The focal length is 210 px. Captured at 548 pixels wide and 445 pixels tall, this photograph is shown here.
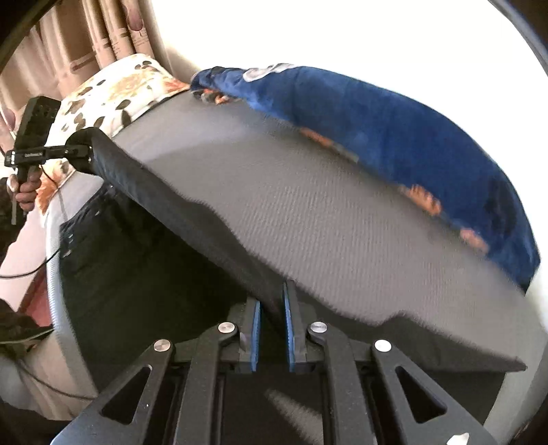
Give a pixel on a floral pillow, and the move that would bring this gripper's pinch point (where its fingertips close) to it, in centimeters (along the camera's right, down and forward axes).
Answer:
(116, 89), offset (-52.1, -50.8, 31.1)

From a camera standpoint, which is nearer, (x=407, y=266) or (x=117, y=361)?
(x=117, y=361)

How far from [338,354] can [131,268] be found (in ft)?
0.837

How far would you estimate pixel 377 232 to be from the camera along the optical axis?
232 millimetres

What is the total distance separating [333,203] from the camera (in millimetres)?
260

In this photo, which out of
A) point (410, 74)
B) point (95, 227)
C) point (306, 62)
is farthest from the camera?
point (306, 62)

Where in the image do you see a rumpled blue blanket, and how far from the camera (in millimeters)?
(394, 130), 214 millimeters

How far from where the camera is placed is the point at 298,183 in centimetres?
28.2

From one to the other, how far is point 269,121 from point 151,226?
0.952ft

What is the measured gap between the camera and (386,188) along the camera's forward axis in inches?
10.46

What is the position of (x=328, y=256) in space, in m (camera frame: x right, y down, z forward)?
(0.062, 0.028, 0.224)

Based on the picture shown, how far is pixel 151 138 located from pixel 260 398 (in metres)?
0.532

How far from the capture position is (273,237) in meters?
0.242

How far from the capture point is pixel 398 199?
254 millimetres

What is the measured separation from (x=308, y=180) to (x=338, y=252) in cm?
11.2

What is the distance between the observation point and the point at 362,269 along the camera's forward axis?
0.212 metres

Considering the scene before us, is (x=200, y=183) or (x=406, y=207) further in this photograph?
(x=200, y=183)

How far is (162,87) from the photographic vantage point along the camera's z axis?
485 mm

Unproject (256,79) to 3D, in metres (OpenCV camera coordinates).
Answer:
(-0.029, -0.277, 0.316)
